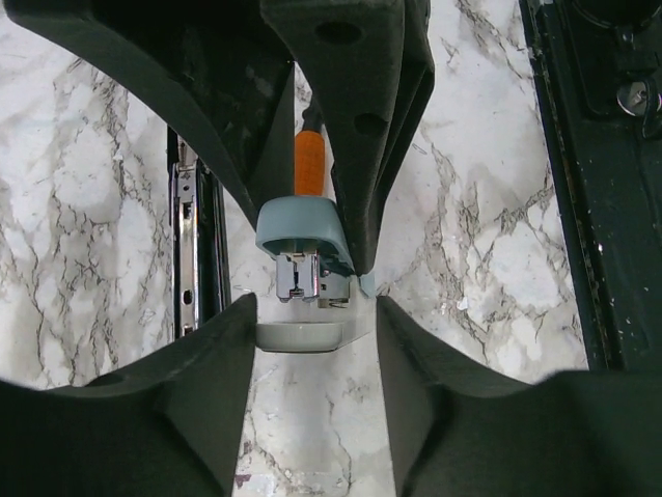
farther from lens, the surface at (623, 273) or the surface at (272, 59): The surface at (623, 273).
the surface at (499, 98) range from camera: 30.2 cm.
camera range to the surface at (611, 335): 25.0 cm.
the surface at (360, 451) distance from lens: 23.4 cm.
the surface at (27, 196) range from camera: 29.1 cm.
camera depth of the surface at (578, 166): 28.4 cm.
